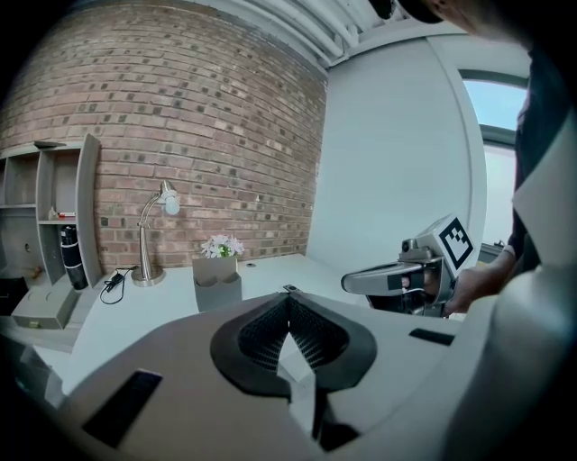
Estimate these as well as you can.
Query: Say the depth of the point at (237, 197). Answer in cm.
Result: 72.9 cm
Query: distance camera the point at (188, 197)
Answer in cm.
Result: 56.8 cm
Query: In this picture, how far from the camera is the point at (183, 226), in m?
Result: 0.577 m
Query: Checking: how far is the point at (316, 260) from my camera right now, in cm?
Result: 114.5 cm
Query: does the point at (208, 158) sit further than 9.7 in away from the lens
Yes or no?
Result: yes
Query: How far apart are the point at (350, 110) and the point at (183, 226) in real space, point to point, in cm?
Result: 147.7 cm
